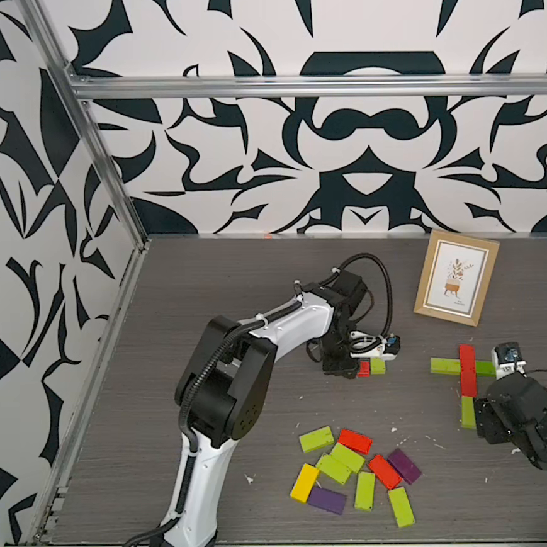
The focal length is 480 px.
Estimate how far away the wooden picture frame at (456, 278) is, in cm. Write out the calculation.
Actual size ≈ 18.8 cm
Edge pixels: (447, 320), (465, 237)
Apparent size = √((465 − 447)² + (320 − 237)²) = 85 px
Distance = focal length × actual size ÷ apparent size = 480 × 18.8 ÷ 85 = 106.2 cm
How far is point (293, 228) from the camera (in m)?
1.255
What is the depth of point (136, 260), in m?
1.247
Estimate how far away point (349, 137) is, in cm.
105.8
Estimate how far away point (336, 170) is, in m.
1.124
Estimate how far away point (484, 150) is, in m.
1.085
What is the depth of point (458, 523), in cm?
81.1
